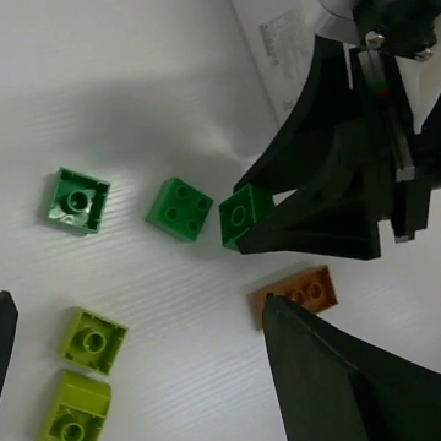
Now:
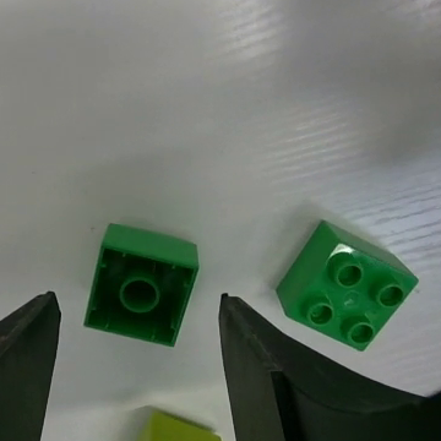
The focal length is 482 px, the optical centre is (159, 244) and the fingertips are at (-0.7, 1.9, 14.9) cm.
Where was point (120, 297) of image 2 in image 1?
[70, 200]
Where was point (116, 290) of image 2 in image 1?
[66, 196]
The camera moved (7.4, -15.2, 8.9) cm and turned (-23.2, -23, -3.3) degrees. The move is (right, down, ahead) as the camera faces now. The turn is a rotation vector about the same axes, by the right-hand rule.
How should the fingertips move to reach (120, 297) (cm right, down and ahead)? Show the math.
In image 1: (70, 200)
Lens distortion: small
With the camera's turn undone = (70, 200) rotated by (23.2, 23, 3.3) degrees = (280, -21)
Shift in y = -21 - 297 = -318 px
Pixels from centre = -21 - 244 = -265 px
Depth = (focal length * move down - pixels from centre * move ahead) / shift = (482 * (-15.2) - (-265) * 8.9) / (-318) = (-7326.4 - (-2358.5)) / (-318) = -4967.9 / (-318) = 15.6 cm
Right of the camera = (x - centre x) * depth / focal length = (120 - 159) * 15.6 / 482 = -1.3 cm
Down from the camera = (y - centre y) * depth / focal length = (297 - 244) * 15.6 / 482 = 1.7 cm
From the fingertips = (right, down, depth) - fingertips = (-1.3, 1.7, 15.6) - (-0.7, 1.9, 14.9) = (-0.6, -0.2, 0.7) cm
Would the fingertips close on that exact spot? maybe
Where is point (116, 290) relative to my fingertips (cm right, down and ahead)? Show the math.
In image 1: (66, 196)
Lens distortion: small
With the camera's turn undone = (66, 196) rotated by (23.2, 23, 3.3) degrees = (276, -26)
Shift in y = -26 - 290 = -316 px
Pixels from centre = -26 - 244 = -270 px
Depth = (focal length * move down - pixels from centre * move ahead) / shift = (482 * (-15.2) - (-270) * 8.9) / (-316) = (-7326.4 - (-2403)) / (-316) = -4923.4 / (-316) = 15.6 cm
Right of the camera = (x - centre x) * depth / focal length = (116 - 159) * 15.6 / 482 = -1.4 cm
Down from the camera = (y - centre y) * depth / focal length = (290 - 244) * 15.6 / 482 = 1.5 cm
From the fingertips = (right, down, depth) - fingertips = (-1.4, 1.5, 15.6) - (-0.7, 1.9, 14.9) = (-0.7, -0.4, 0.7) cm
Would the fingertips close on that exact spot? maybe
